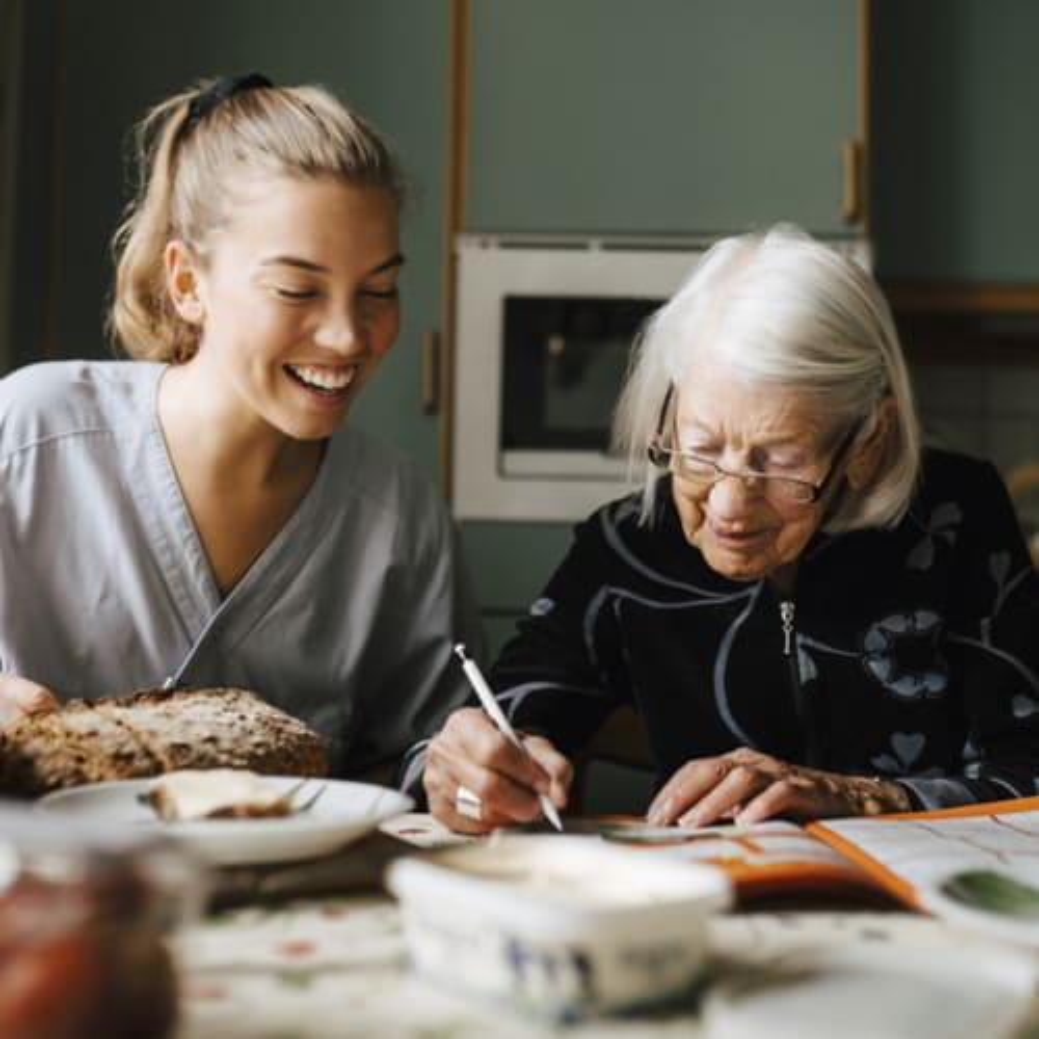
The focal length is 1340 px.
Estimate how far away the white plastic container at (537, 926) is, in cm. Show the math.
Endpoints: (392, 896), (733, 896)
Actual size ~ 14.3 cm
Apparent size = 733 - 392 = 341 px
Distance = focal length * actual size / apparent size = 1340 * 14.3 / 341 = 56.2 cm
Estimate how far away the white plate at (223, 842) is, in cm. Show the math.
Endpoints: (37, 804), (411, 804)
Actual size ~ 21.3 cm
Apparent size = 411 - 37 = 374 px
Distance = focal length * actual size / apparent size = 1340 * 21.3 / 374 = 76.3 cm
